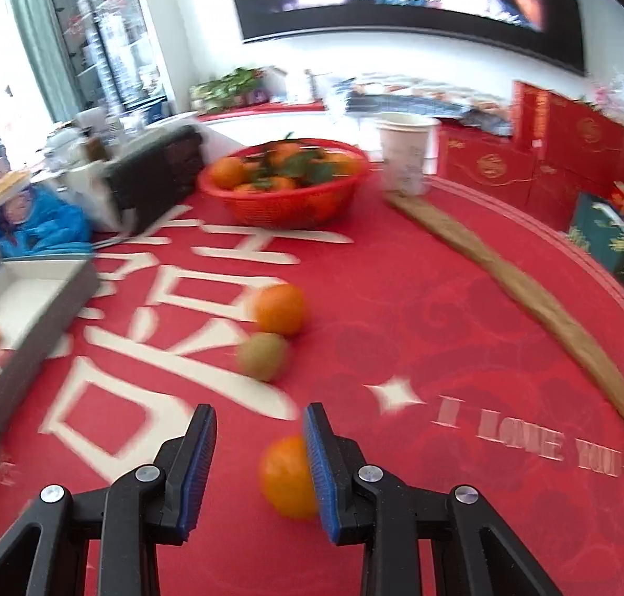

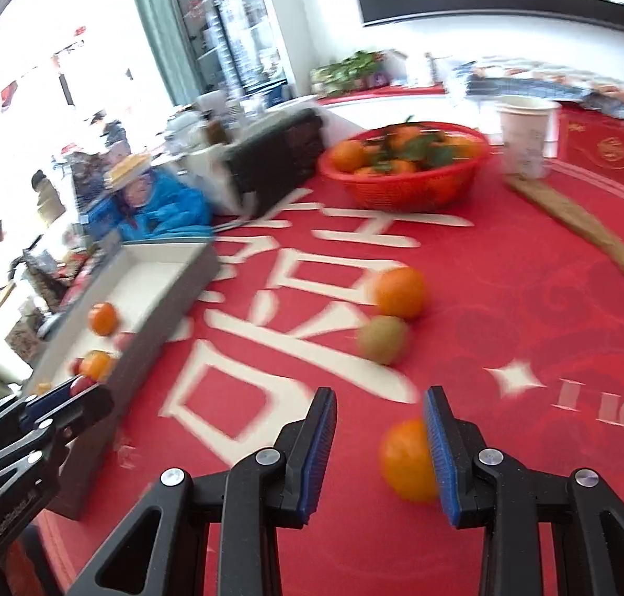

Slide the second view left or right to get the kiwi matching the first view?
left
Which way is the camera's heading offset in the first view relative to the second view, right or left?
right
